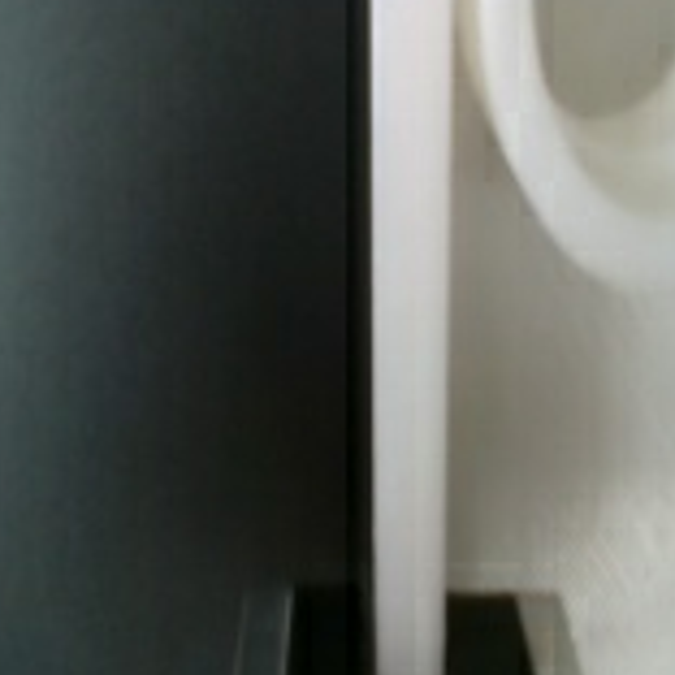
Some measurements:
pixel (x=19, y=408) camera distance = 4.6 inches
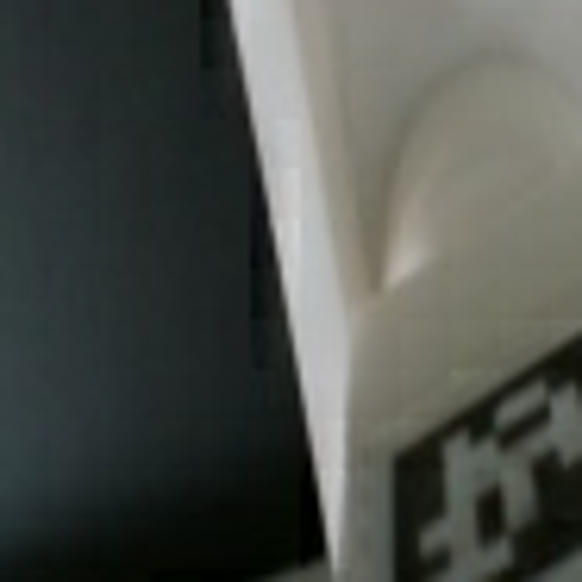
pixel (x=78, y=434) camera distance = 6.3 inches
